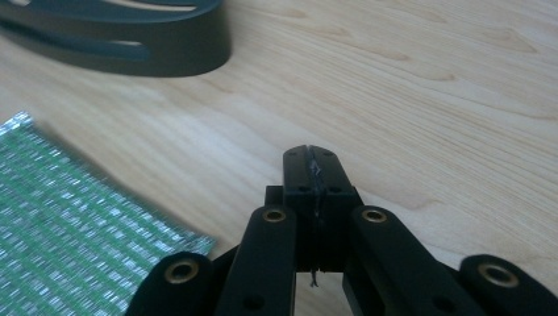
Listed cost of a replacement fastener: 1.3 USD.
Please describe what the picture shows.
A black robotic gripper is positioned above a pale wood-grain surface, with a shiny green and silver woven-looking item at the left and part of a dark, curved object with slots at the upper left.
Give me the range from the camera to the point at (133, 40).
~16.2 centimetres.
How far is the spot at (129, 165) from me, looking through this camera?
~15.5 centimetres.
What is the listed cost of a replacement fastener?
The listed cost of a replacement fastener is 1.3 USD.
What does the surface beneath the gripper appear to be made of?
It appears to be made of wood or a wood-effect laminate.
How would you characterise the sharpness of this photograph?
Somewhat soft and slightly blurry.
